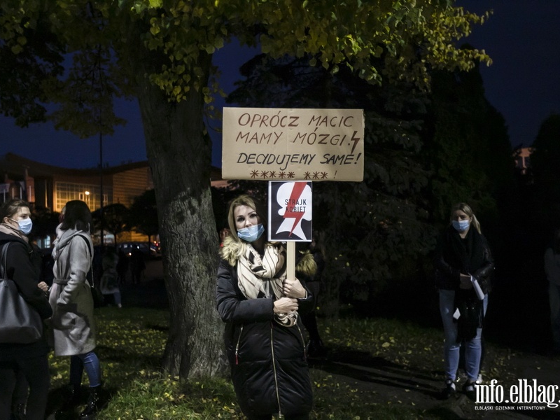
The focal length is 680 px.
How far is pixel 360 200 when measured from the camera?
13.0m

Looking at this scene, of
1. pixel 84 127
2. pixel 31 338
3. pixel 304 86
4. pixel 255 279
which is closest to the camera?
pixel 255 279

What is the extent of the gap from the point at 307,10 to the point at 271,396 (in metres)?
3.63

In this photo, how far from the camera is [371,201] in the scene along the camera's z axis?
43.0ft

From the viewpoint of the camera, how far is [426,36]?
9.69m

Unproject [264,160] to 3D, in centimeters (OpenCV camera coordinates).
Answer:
(-10, -32, 444)

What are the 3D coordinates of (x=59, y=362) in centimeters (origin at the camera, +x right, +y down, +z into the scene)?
(-275, 190, 845)

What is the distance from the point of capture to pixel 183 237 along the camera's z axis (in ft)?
23.1

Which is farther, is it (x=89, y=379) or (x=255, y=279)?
(x=89, y=379)

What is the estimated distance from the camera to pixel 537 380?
810cm

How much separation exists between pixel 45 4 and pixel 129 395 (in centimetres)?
371

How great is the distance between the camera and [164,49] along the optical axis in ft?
22.9

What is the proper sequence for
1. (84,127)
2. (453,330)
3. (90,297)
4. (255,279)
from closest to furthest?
1. (255,279)
2. (90,297)
3. (453,330)
4. (84,127)

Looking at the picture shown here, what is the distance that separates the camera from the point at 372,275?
13213 mm

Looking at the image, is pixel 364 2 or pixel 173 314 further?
pixel 173 314

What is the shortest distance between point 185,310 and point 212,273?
475mm

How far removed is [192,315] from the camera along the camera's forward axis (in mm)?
7113

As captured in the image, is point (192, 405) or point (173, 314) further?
point (173, 314)

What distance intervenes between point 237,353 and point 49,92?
7.74 meters

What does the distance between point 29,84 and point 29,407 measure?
7187mm

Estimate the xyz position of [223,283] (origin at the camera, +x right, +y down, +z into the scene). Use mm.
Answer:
(-344, 446, 4152)

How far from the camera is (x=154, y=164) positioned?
7.09 metres

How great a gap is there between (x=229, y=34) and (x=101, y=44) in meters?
1.84
